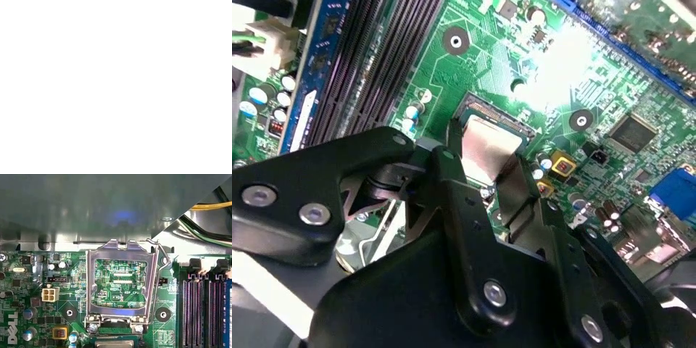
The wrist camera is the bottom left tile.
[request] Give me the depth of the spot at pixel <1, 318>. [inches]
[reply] Its depth is about 6.1 inches.
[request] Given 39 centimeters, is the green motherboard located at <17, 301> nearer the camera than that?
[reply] yes
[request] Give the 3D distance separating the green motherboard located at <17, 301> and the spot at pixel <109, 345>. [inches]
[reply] 3.2 inches or so.
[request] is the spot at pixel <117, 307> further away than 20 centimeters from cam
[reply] no
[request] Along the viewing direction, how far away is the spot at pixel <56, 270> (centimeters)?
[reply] About 16.0 centimeters.
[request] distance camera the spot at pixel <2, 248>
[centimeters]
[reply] About 16.5 centimeters.
